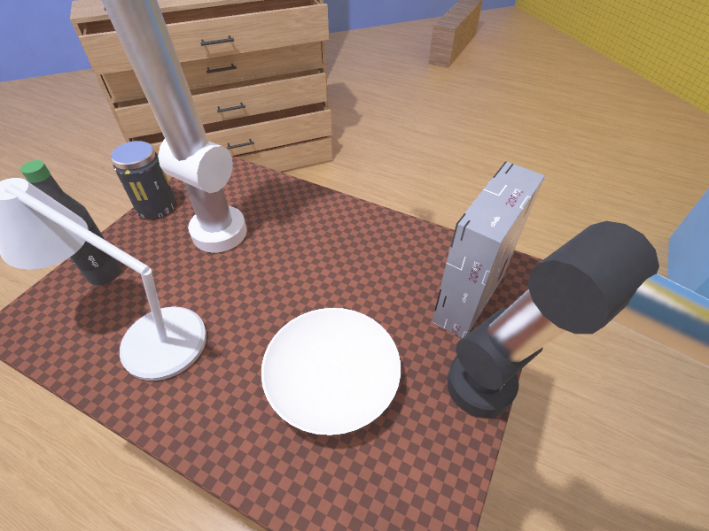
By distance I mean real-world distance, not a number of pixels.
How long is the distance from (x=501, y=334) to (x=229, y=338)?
419mm

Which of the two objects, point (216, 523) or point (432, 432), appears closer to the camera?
point (432, 432)

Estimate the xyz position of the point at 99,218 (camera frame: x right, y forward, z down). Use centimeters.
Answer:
(-106.7, 179.2, -19.9)

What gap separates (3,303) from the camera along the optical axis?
4.921 ft

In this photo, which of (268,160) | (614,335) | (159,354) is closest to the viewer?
(159,354)

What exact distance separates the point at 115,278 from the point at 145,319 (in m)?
0.14

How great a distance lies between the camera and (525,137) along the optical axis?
2.20 metres

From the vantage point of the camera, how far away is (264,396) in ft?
2.04

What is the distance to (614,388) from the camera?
51.15 inches

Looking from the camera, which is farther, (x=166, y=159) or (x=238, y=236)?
(x=238, y=236)

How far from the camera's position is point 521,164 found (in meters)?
2.05

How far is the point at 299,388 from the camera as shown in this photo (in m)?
0.62

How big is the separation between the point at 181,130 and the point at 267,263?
0.27 meters

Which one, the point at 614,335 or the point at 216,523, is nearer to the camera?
the point at 216,523

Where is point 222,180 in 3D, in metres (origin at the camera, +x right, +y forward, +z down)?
(-0.223, 0.720, -0.142)

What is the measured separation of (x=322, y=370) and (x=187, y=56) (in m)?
1.32

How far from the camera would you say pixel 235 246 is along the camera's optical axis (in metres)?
0.81

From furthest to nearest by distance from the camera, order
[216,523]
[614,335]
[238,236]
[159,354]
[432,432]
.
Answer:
[614,335] > [216,523] > [238,236] > [159,354] > [432,432]

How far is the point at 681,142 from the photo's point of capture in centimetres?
217.9

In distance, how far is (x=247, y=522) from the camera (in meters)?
1.06

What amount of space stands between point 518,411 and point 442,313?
75.7 centimetres

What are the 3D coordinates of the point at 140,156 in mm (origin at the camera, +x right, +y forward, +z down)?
(-390, 779, -199)

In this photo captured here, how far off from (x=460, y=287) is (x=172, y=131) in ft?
1.57
